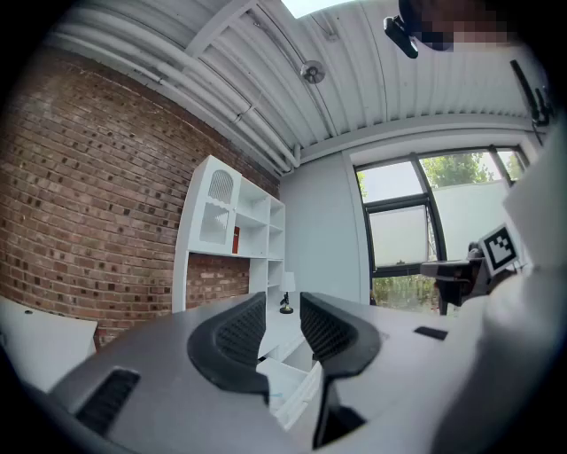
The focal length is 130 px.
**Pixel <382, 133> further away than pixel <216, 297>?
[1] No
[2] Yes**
[2]

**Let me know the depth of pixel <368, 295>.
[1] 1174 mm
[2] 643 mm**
[1]

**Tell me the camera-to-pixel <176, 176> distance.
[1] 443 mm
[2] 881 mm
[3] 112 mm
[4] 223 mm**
[2]

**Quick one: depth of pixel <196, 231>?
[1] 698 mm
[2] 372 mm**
[1]

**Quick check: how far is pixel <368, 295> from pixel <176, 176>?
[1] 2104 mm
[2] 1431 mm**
[1]

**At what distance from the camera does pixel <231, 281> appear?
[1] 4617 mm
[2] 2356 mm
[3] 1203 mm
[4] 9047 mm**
[3]

